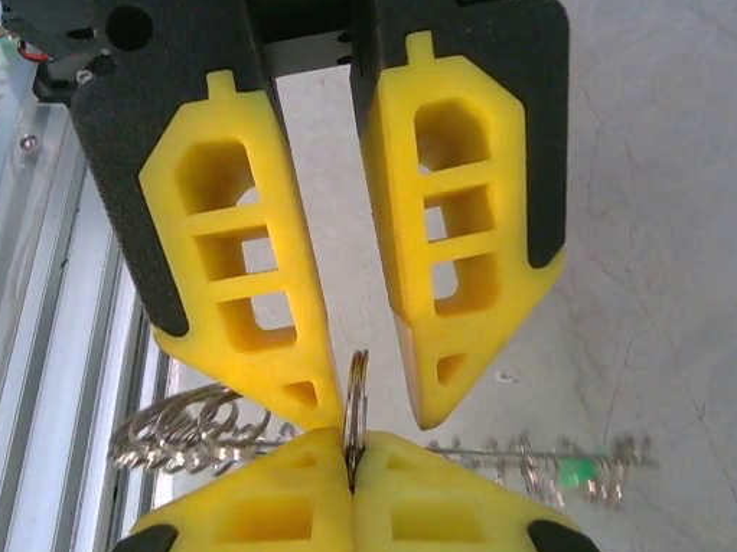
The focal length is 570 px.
how far away is the point at <323, 518> from the camera in this shot
No need to be exact. Use a full sentence.
=> Along the camera's viewing axis, the point at <323, 518> is 7 centimetres out.
With the point at <504, 120> as zero, what's the depth of the point at <268, 15>? No need to be exact. Use a full sentence.
=> How much farther the point at <268, 15> is than the point at <504, 120> from the camera: 2 centimetres.
depth of the point at <202, 510>
No need to be exact. Use a full sentence.
=> Seen from the camera, the point at <202, 510> lies at a depth of 7 centimetres.
How far is it from the point at <323, 518> over to the point at <504, 120>? No need to be exact. Use a full sentence.
=> A string stretched from the point at <323, 518> to the point at <504, 120> would measure 6 centimetres.
The point at <103, 291> or the point at <573, 117>: which one is farther away from the camera? Use a full sentence.
=> Comparing how far the point at <103, 291> and the point at <573, 117> are from the camera, the farther is the point at <573, 117>.
What's the camera depth reading for the point at <33, 447>? No need to be exact. Use a full sentence.
=> The point at <33, 447> is at a depth of 26 centimetres.
